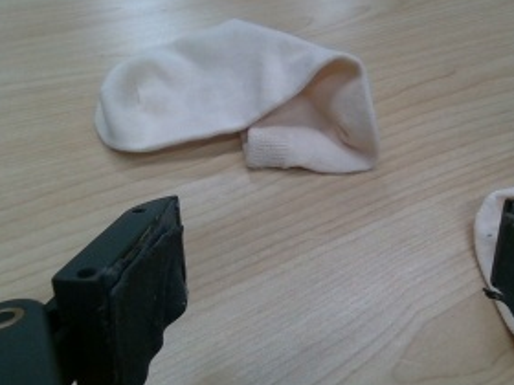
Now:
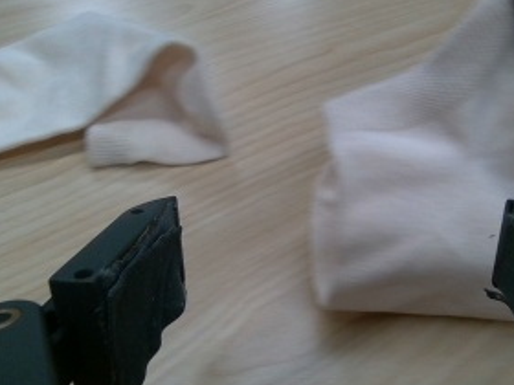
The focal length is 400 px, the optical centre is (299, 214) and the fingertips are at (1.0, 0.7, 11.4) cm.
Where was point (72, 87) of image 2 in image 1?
[227, 90]
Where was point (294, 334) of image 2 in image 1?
[469, 347]
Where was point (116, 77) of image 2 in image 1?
[276, 85]
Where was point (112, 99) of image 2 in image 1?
[273, 105]
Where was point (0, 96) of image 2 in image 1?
[157, 92]
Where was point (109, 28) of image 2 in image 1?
[262, 36]
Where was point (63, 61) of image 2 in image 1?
[215, 64]
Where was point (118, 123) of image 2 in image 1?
[274, 128]
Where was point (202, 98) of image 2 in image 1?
[360, 111]
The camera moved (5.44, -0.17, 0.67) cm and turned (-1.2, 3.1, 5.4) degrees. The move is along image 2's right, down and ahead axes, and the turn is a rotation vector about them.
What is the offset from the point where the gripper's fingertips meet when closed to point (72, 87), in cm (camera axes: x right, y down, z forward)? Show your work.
Match in image 1: (227, 90)
Lens distortion: small
Corrected for the turn = (227, 90) rotated by (1.2, -3.1, -5.4) degrees = (192, 88)
Disparity in x = 192 - 72 = 120 px
Pixels from centre = 192 - 299 = -107 px
Depth = (focal length * move right - pixels from centre * move ahead) / disparity = (400 * 5.44 - (-107) * 0.67) / 120 = (2176 - (-71.69)) / 120 = 2247.69 / 120 = 18.7 cm
Right of the camera ~ -10.7 cm
Down from the camera ~ -6.1 cm
From the fingertips = (right, down, depth) - fingertips = (-10.7, -6.1, 18.7) - (1.0, 0.7, 11.4) = (-11.7, -6.8, 7.3) cm
Between the fingers? no
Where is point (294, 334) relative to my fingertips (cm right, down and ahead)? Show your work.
Match in image 1: (469, 347)
Lens distortion: small
Corrected for the turn = (469, 347) rotated by (1.2, -3.1, -5.4) degrees = (454, 320)
Disparity in x = 454 - 294 = 160 px
Pixels from centre = 454 - 299 = 155 px
Depth = (focal length * move right - pixels from centre * move ahead) / disparity = (400 * 5.44 - 155 * 0.67) / 160 = (2176 - 103.85) / 160 = 2072.15 / 160 = 13.0 cm
Right of the camera = (x - centre x) * depth / focal length = (294 - 299) * 13.0 / 400 = -0.2 cm
Down from the camera = (y - centre y) * depth / focal length = (334 - 214) * 13.0 / 400 = 3.9 cm
From the fingertips = (right, down, depth) - fingertips = (-0.2, 3.9, 13.0) - (1.0, 0.7, 11.4) = (-1.2, 3.2, 1.6) cm
Between the fingers? no
